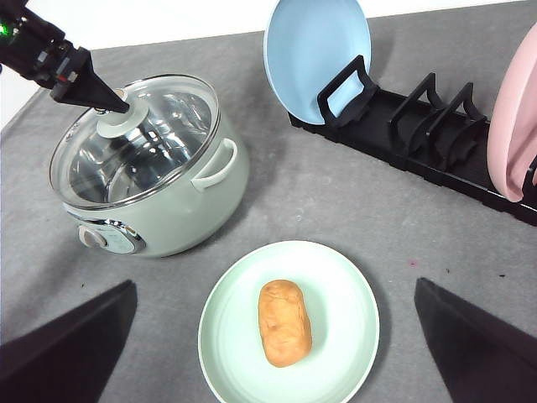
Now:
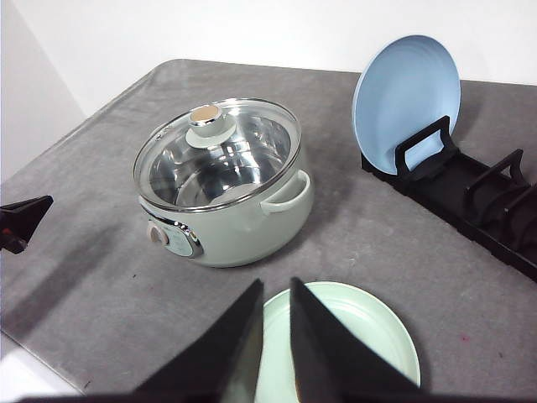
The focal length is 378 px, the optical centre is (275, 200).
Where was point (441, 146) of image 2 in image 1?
[362, 86]
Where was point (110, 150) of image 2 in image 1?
[29, 163]
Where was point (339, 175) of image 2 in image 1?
[271, 136]
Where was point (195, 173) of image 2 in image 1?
[122, 166]
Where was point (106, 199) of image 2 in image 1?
[35, 215]
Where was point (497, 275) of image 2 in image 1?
[432, 198]
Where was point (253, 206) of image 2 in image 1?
[185, 185]
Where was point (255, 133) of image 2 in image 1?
[174, 111]
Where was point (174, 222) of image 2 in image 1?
[105, 221]
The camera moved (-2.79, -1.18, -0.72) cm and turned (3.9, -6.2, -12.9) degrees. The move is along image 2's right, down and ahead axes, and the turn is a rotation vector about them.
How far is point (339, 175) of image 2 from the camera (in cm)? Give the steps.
Match in image 1: (271, 136)
Lens distortion: small
Without the rotation = (271, 136) rotated by (-3.9, 6.2, 12.9) degrees = (323, 167)
Disparity in x = 323 - 339 = -16 px
Pixels from centre = 323 - 275 = 48 px
Depth = (focal length · move right - pixels from centre · move ahead) / disparity = (378 · (-2.79) - 48 · (-0.72)) / (-16) = (-1054.62 - (-34.56)) / (-16) = -1020.06 / (-16) = 63.8 cm
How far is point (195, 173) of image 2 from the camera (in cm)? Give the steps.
Match in image 1: (122, 166)
Lens distortion: small
Without the rotation = (122, 166) rotated by (-3.9, 6.2, 12.9) degrees = (176, 165)
Disparity in x = 176 - 195 = -19 px
Pixels from centre = 176 - 275 = -99 px
Depth = (focal length · move right - pixels from centre · move ahead) / disparity = (378 · (-2.79) - (-99) · (-0.72)) / (-19) = (-1054.62 - 71.28) / (-19) = -1125.9 / (-19) = 59.3 cm
